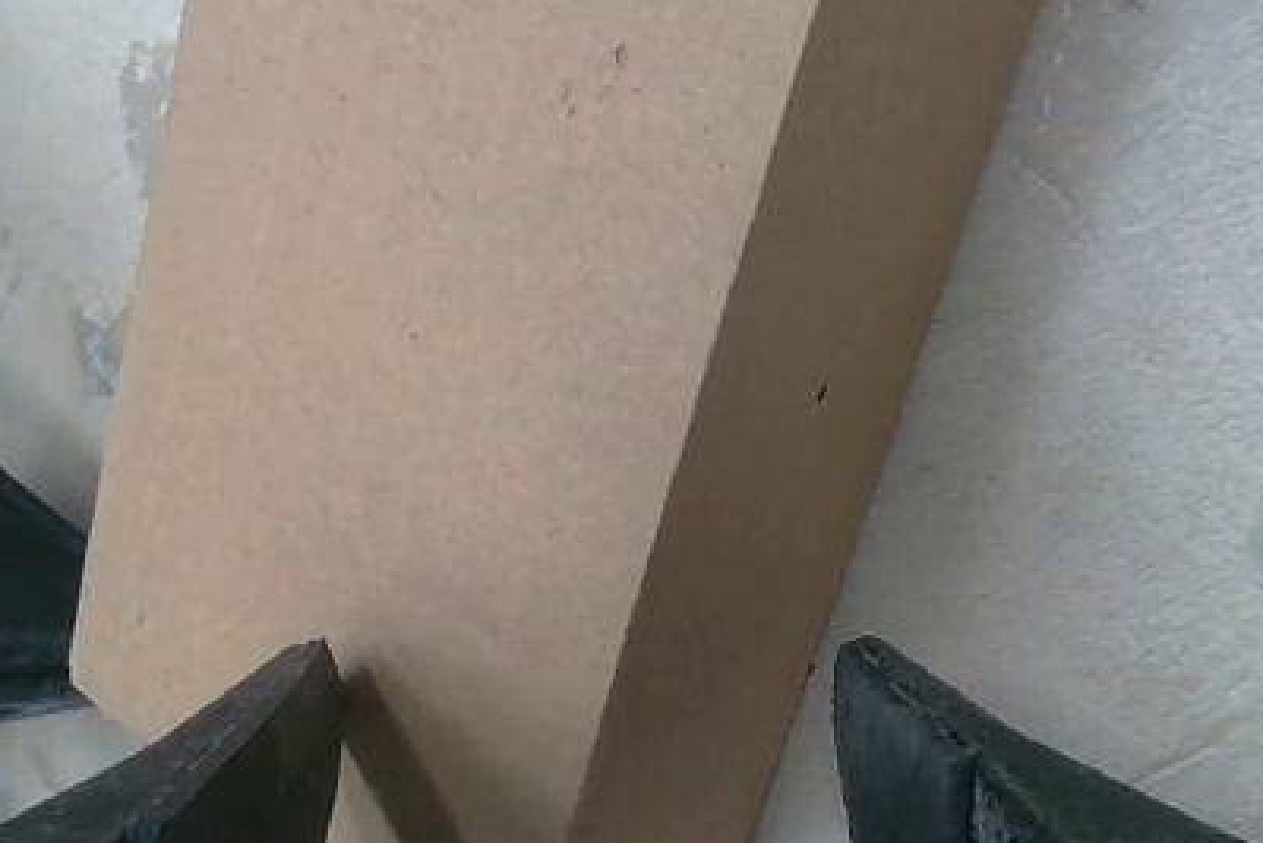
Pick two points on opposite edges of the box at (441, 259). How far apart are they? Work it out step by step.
Real size ≈ 10.2 cm
Edges: (162, 162), (899, 418)
Size in pixels = √((899 − 162)² + (418 − 162)²) = 780 px
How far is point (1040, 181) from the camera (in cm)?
15.2
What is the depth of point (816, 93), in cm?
11.7
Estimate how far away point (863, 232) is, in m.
0.14
